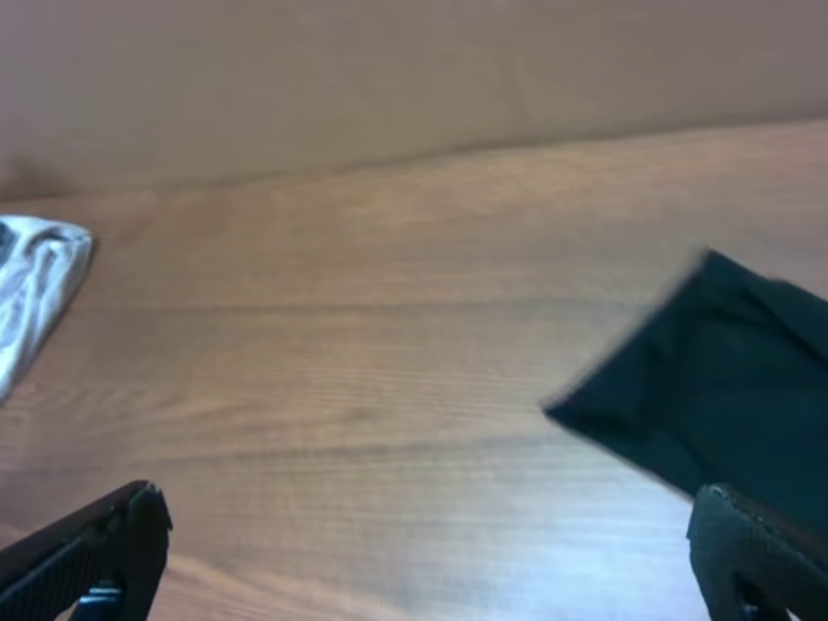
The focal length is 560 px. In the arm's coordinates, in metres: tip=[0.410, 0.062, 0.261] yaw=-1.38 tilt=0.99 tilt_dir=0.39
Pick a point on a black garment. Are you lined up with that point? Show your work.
Black garment: at (761, 395)
Spot straight below the gripper: (569, 601)
Gap right in the picture ≈ 0.122 m
Gap up in the picture ≈ 0.101 m
Picture right, in the arm's axes = (cos(yaw), sin(yaw)) = (cos(-1.38), sin(-1.38)) = (0.190, -0.982)
Picture up, in the arm's axes = (-sin(yaw), cos(yaw)) = (0.982, 0.190)
Move = gap right × picture right + gap up × picture up = 0.122 × (0.190, -0.982) + 0.101 × (0.982, 0.190) = (0.122, -0.101) m
Target = tip + move = (0.410, 0.062) + (0.122, -0.101) = (0.532, -0.039) m
Distance to move = √(0.122² + (-0.101)²) = 0.158 m
Lined up (within 0.02 m)? 0.158 ≥ 0.02, so no
